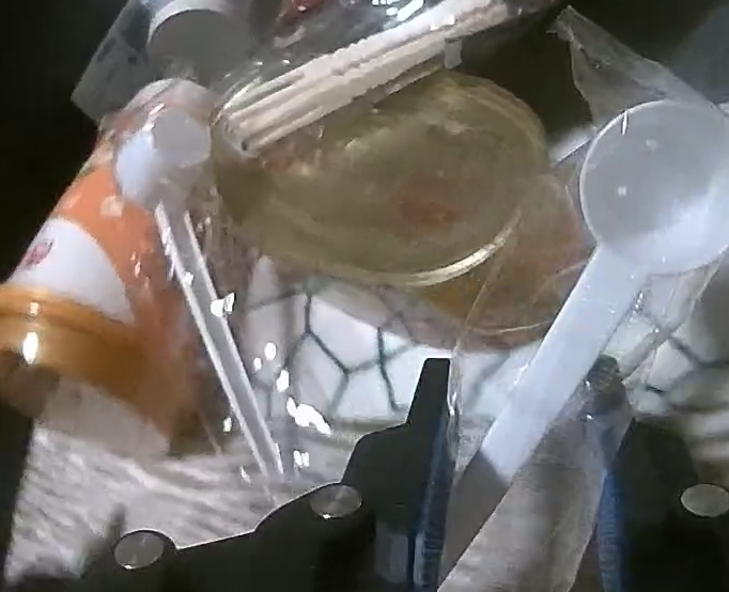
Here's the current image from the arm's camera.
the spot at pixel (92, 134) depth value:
332mm
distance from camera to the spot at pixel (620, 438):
94mm
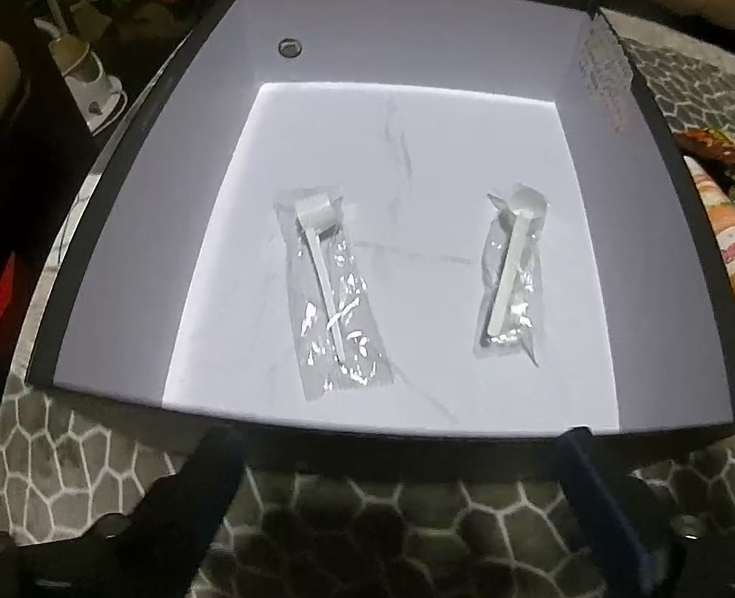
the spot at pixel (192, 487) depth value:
86mm
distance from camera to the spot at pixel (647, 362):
215mm
